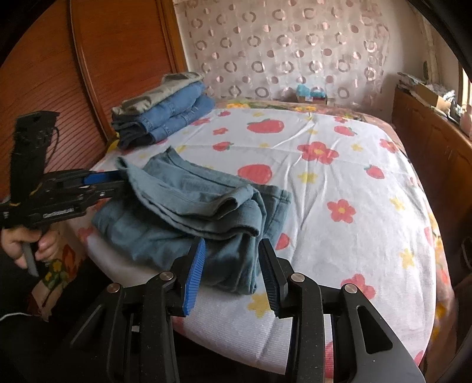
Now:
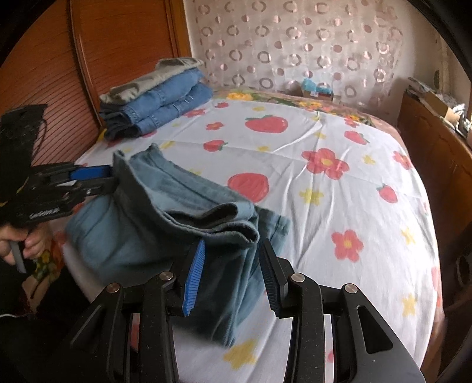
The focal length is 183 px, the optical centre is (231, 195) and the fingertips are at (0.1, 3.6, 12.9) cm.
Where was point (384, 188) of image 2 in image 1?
[371, 168]
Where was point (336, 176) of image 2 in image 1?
[327, 162]
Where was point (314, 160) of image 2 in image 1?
[308, 151]
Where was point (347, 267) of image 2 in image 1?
[344, 227]
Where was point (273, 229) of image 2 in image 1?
[278, 199]
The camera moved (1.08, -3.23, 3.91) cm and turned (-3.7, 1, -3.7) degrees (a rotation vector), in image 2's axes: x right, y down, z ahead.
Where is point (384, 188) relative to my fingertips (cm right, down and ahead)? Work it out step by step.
Match in image 1: (371, 168)
Lens distortion: too large to triangulate
Depth: about 17.6 cm
Right of the camera: about 20.1 cm
Down from the camera: about -0.9 cm
Offset = (right, down, depth) - fingertips = (20.1, -0.9, 17.6) - (0.1, 3.6, 12.9) = (20.0, -4.5, 4.7) cm
Between the fingers? no
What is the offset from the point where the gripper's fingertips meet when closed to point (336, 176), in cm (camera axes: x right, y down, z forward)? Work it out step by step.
Match in image 1: (327, 162)
Lens distortion: too large to triangulate
Depth: about 19.9 cm
Right of the camera: about 13.1 cm
Down from the camera: about -2.3 cm
Offset = (right, down, depth) - fingertips = (13.1, -2.3, 19.9) - (0.1, 3.6, 12.9) = (13.0, -5.9, 7.0) cm
Between the fingers? no
